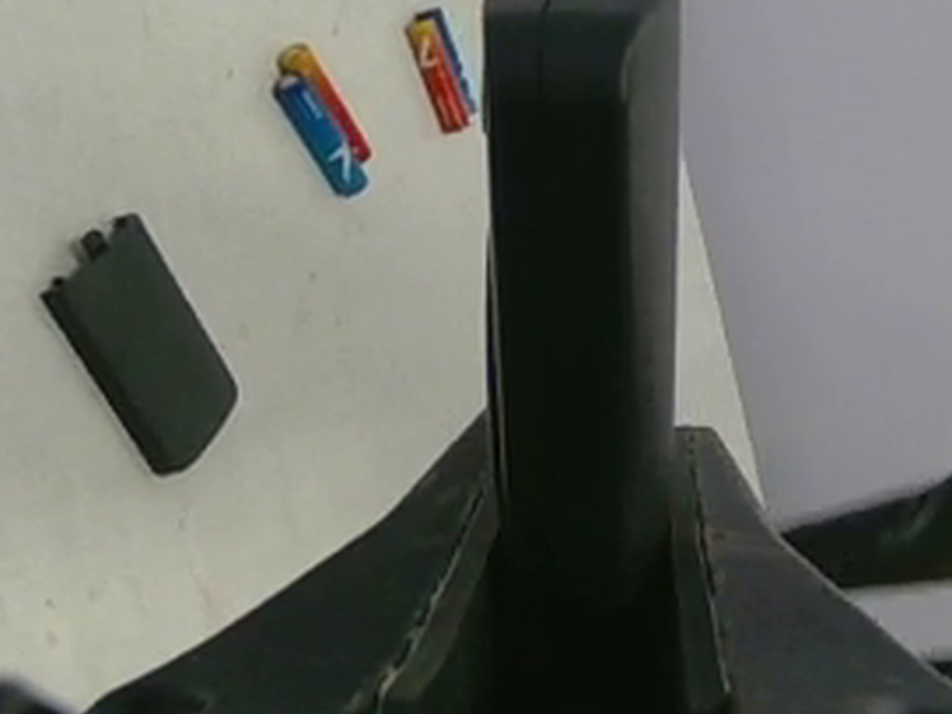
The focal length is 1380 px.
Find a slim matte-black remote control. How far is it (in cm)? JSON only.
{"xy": [579, 187], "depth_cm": 8.6}
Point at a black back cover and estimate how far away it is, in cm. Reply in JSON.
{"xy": [141, 344], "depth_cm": 33.0}
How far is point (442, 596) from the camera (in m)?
0.094
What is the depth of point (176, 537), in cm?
33.5
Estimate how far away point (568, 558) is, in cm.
10.0
